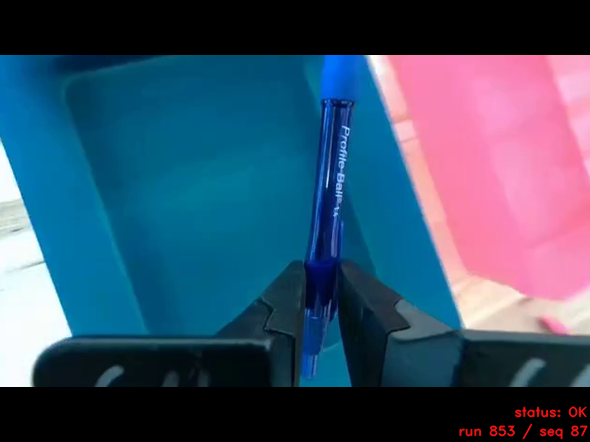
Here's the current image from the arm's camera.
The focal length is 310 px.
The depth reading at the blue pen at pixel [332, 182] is 4 in.
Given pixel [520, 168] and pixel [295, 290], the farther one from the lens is pixel [520, 168].
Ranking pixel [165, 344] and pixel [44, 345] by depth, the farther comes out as pixel [44, 345].
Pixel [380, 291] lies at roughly 3 in from the camera.
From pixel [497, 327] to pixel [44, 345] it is 13 in.
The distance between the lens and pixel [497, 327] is 10 in.
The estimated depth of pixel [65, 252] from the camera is 6 in.
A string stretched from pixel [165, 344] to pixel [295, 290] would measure 2 in.
